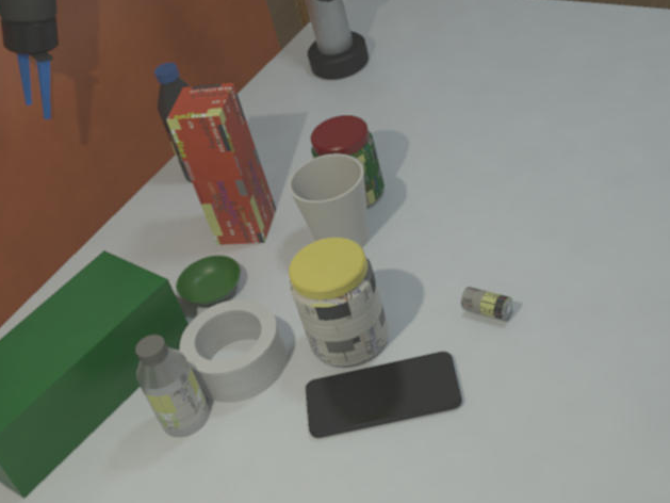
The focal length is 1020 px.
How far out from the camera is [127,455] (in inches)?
42.50

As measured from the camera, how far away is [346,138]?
1.246 metres

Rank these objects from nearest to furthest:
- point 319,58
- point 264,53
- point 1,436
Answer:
1. point 1,436
2. point 319,58
3. point 264,53

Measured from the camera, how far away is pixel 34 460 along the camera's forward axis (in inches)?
41.80

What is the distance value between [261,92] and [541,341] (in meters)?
0.687

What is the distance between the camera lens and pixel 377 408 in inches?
40.92

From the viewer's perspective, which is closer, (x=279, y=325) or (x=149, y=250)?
(x=279, y=325)

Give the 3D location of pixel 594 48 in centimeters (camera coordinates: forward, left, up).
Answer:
(145.1, -36.9, 28.8)

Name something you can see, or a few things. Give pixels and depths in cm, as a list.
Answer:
- battery [487,303]: 109.4 cm
- phone [381,394]: 105.2 cm
- bottle [170,388]: 103.4 cm
- box [223,163]: 121.3 cm

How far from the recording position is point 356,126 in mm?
1260

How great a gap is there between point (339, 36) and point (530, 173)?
1.324 ft

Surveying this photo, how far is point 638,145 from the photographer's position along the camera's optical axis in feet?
4.166

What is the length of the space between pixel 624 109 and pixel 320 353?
1.782 feet

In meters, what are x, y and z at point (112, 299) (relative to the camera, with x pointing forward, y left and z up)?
(1.129, 0.246, -0.054)

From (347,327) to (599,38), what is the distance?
0.668m

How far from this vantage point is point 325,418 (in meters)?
1.045

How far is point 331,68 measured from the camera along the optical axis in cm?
152.8

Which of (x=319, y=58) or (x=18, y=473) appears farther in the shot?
(x=319, y=58)
